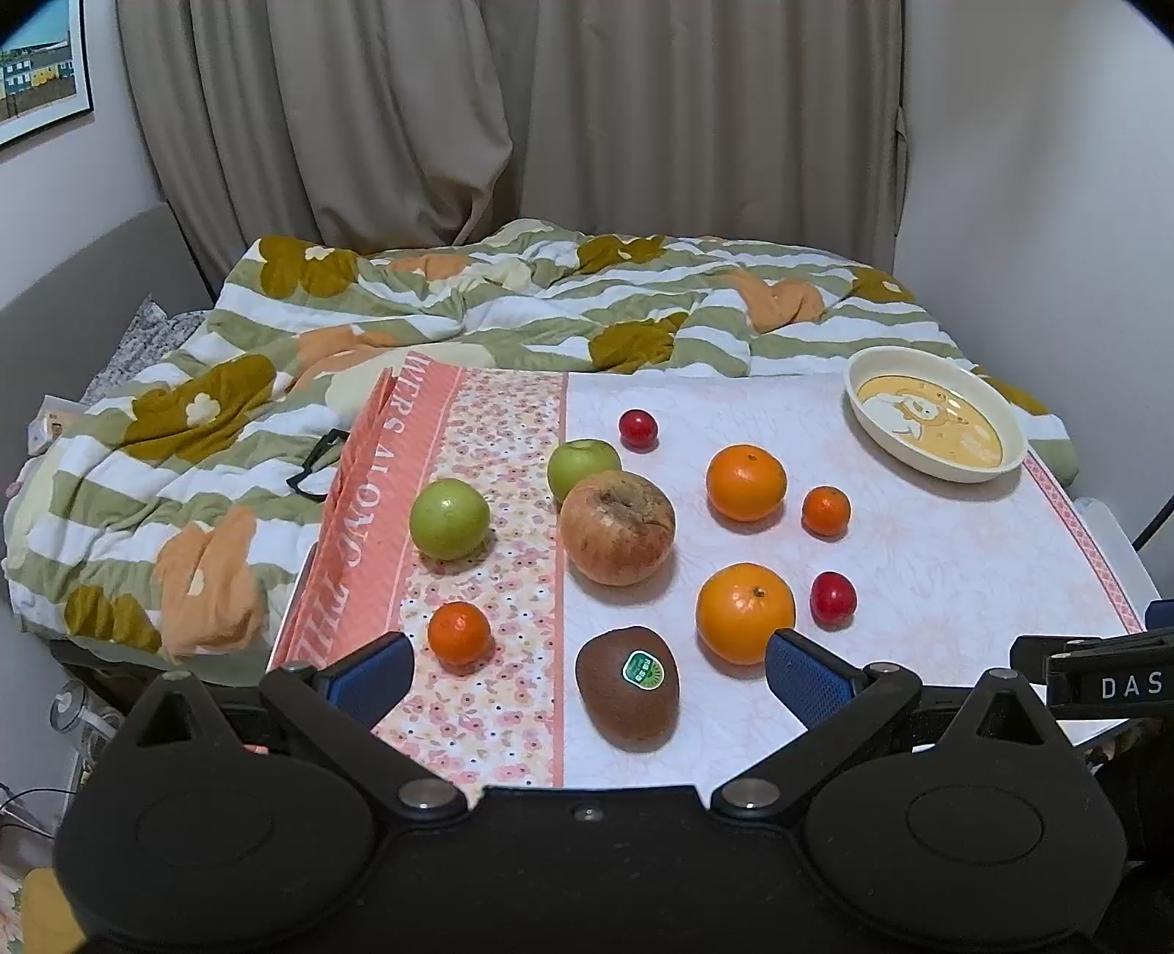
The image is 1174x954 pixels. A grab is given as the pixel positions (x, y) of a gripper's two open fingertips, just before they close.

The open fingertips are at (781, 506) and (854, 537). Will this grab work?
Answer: No

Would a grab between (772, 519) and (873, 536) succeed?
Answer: No

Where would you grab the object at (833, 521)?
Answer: [[790, 539], [854, 504]]

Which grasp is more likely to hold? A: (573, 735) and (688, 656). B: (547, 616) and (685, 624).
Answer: A

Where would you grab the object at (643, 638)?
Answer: [[558, 691], [696, 696]]

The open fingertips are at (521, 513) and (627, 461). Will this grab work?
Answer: No

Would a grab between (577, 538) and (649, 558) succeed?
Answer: No

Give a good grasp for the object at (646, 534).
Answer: [[546, 536], [689, 535]]

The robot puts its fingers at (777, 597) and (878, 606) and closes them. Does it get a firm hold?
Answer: Yes

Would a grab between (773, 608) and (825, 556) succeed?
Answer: No

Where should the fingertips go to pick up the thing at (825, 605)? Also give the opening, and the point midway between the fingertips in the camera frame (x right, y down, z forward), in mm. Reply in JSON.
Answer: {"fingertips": [[794, 587], [865, 625]], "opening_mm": 54, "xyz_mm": [155, 61, 324]}

